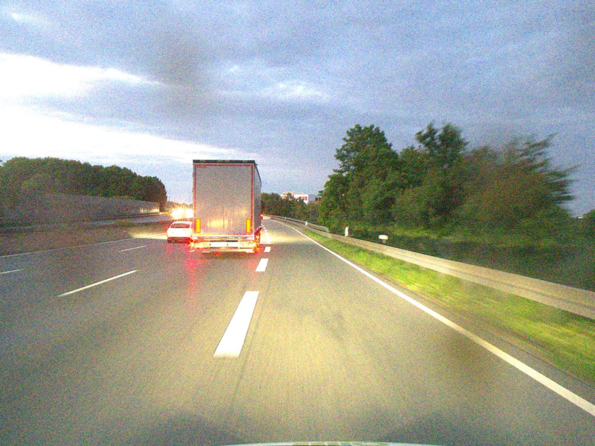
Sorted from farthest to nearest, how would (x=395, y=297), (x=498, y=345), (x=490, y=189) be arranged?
(x=490, y=189), (x=395, y=297), (x=498, y=345)

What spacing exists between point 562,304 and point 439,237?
21.9 metres

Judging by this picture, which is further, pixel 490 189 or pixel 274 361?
pixel 490 189

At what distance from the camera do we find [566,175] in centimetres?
2090

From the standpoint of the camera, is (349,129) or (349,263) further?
(349,129)

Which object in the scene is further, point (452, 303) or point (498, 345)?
point (452, 303)

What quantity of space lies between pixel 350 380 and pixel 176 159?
61.7 feet

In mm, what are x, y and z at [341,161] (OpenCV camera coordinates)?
(4243, -5630, 57680)

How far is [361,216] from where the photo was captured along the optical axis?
55.4m

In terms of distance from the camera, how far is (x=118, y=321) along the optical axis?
9294 millimetres

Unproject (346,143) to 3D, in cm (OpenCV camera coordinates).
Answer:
(445, -695, 5509)

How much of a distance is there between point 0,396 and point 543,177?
17115mm

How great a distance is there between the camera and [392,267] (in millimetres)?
18094

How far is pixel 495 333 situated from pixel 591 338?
5.44 ft

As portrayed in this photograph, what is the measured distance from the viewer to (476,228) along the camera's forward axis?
2168cm

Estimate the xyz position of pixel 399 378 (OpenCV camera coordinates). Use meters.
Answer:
(1.01, 1.47, 5.92)

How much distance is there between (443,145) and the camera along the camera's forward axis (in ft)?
94.4

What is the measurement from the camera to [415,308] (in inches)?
423

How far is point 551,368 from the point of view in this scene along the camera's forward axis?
6342 mm

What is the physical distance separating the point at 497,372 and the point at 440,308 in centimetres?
469

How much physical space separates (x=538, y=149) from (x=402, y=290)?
34.5 ft

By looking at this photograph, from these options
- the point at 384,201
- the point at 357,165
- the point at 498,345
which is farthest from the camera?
the point at 357,165

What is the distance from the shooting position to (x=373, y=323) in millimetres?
9164
